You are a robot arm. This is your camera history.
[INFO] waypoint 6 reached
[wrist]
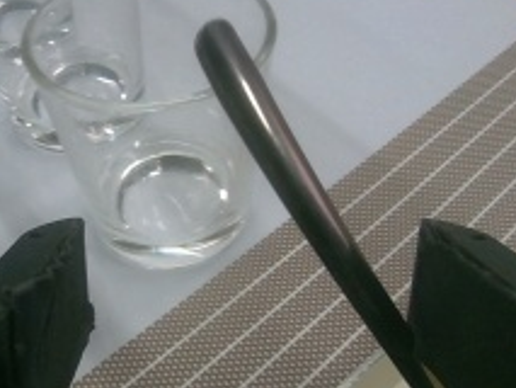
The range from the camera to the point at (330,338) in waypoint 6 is 0.183 m.
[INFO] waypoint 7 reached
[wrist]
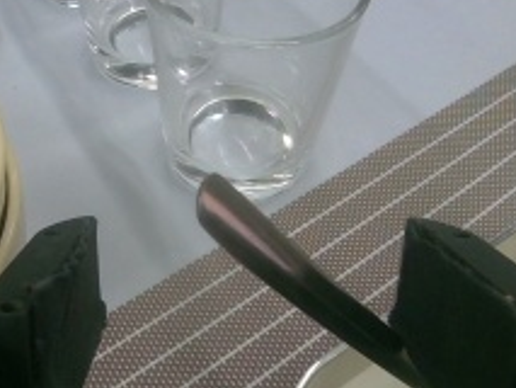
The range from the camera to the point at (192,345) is 0.182 m.
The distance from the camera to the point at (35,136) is 0.231 m.
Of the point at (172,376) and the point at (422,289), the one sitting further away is the point at (172,376).
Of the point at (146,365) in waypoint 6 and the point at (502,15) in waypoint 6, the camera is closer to the point at (146,365) in waypoint 6.
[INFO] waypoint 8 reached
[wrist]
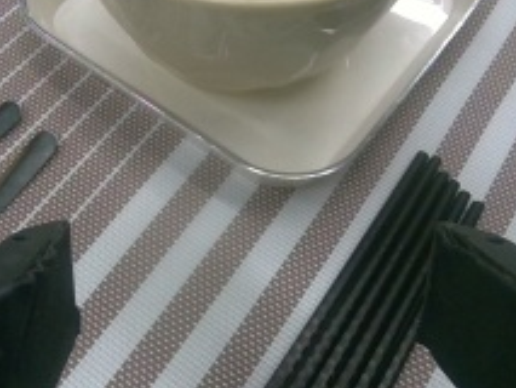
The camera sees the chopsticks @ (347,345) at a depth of 0.165 m.
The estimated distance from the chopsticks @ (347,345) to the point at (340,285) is 0.020 m.
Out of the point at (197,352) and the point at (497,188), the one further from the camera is the point at (497,188).
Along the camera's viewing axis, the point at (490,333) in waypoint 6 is 0.078 m out.
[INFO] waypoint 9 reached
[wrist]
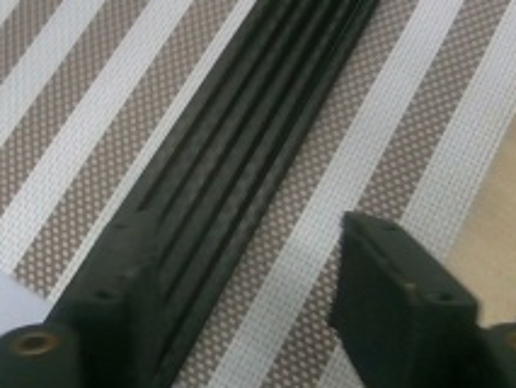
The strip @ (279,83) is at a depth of 0.147 m.
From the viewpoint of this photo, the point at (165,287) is 0.129 m away.
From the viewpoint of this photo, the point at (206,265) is 0.132 m away.
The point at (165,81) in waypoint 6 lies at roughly 0.208 m from the camera.
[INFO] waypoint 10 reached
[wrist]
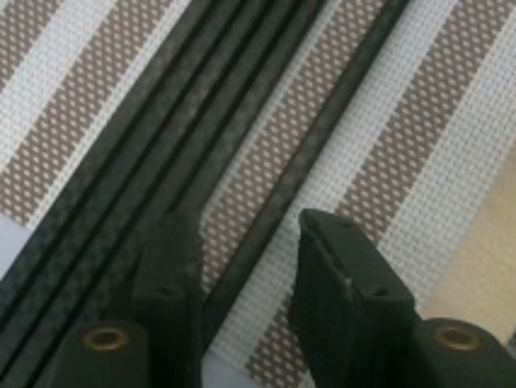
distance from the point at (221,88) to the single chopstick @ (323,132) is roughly 0.025 m
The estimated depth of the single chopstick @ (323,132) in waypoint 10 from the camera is 0.121 m.
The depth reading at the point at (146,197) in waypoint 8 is 0.185 m.
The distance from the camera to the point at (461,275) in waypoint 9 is 0.158 m.
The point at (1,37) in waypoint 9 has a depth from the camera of 0.148 m.
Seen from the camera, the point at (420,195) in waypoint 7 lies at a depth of 0.233 m.
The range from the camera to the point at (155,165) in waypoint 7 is 0.228 m.
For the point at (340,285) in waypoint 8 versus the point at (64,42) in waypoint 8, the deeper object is the point at (64,42) in waypoint 8.
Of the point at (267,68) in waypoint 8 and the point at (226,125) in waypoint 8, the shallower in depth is the point at (267,68) in waypoint 8.
